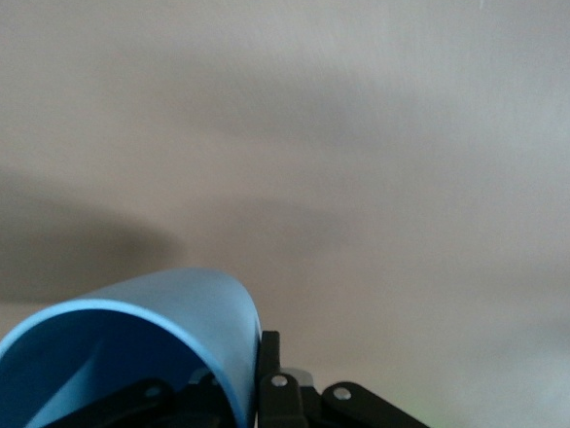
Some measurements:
From the lens, point x=470, y=253 is about 0.36 metres away.
From the lens, point x=508, y=303 is about 0.42 metres away.
From the lens, point x=464, y=318 is about 0.40 metres away.
